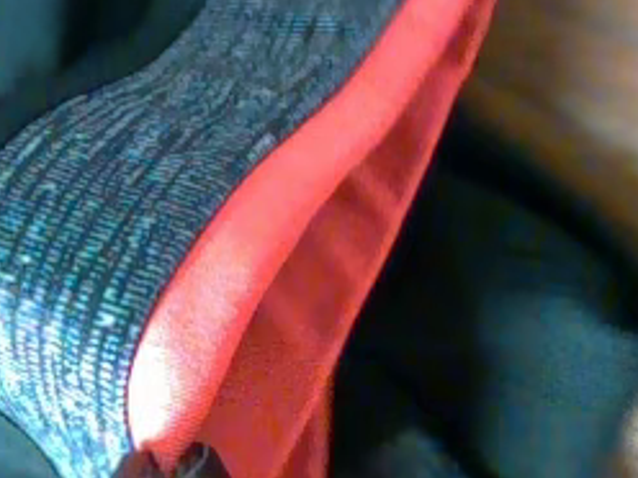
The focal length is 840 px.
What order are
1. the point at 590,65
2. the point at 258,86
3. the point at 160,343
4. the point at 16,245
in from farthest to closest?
the point at 590,65
the point at 258,86
the point at 16,245
the point at 160,343

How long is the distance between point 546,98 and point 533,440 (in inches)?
2.84

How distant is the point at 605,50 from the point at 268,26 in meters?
0.07

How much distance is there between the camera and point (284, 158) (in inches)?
4.96

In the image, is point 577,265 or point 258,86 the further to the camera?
point 577,265

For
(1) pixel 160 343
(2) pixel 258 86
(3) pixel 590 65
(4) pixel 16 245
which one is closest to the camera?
(1) pixel 160 343

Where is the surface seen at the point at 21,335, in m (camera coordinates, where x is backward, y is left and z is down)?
(-0.118, 0.044, 0.014)

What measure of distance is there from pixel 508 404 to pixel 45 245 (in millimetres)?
110

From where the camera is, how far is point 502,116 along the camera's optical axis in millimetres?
187

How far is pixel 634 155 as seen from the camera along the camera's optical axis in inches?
7.16

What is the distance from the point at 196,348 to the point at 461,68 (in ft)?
0.30

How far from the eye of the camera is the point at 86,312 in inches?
4.36

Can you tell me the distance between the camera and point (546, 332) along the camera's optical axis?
182mm

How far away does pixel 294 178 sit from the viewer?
0.404ft

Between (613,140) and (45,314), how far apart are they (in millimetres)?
122

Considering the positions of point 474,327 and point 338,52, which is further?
point 474,327

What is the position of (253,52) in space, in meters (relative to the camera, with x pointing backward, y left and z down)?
(-0.156, 0.013, -0.035)

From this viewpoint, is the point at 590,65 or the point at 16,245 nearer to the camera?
the point at 16,245

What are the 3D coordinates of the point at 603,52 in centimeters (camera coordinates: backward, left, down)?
(-17.8, -5.5, -3.8)

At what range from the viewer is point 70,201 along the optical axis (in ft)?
0.41

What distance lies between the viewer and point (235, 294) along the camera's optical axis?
108 mm

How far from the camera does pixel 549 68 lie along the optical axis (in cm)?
18.2
